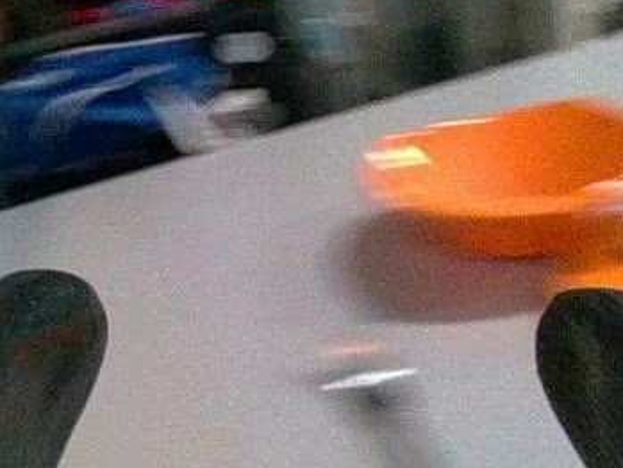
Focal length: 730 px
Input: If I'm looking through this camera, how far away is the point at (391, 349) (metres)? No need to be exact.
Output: about 0.40 metres
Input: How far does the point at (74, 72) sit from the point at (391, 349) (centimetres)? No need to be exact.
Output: about 64 centimetres
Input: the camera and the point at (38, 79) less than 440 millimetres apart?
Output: no
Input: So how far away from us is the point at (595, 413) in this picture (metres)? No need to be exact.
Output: about 0.09 metres
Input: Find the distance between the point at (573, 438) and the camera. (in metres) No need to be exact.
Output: about 0.10 metres
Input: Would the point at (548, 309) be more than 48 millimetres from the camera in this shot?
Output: yes
